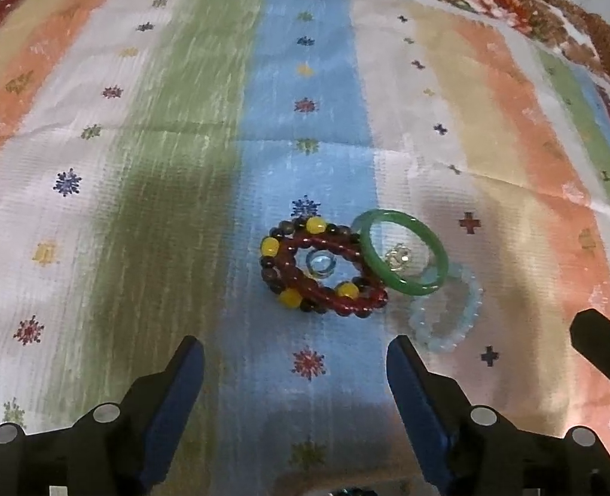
Estimate how far from the lens the surface at (350, 187) is.
1. 21.1 in 2. 38.8 in 3. 71.4 in 4. 11.5 in
=> 4
Are the camera and the surface at (379, 468) separated by more than 3 in?
1. No 2. Yes
=> 2
Give me the depth of the surface at (477, 364).
1. 18.7 in 2. 9.6 in
=> 2
Tell me the distance from the viewpoint to the surface at (322, 45).
1. 9.2 in 2. 14.9 in
=> 2
distance camera the surface at (342, 167)
1. 25.2 in 2. 11.8 in
=> 2
